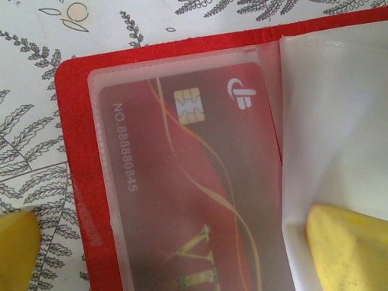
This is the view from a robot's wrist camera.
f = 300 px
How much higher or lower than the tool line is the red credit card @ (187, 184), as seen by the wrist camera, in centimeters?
Up: 0.8 centimetres.
